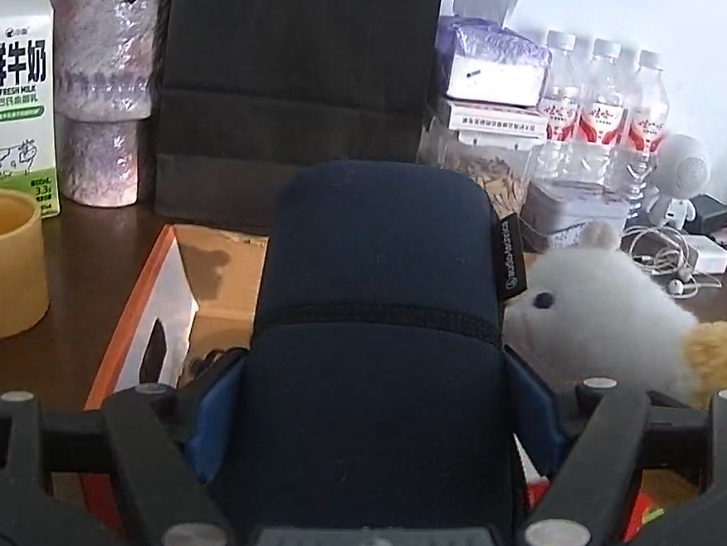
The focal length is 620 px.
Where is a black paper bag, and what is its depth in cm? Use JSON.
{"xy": [305, 8], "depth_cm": 55.3}
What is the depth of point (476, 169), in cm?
61.5
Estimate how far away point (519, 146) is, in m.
0.590
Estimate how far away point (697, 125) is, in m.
0.755
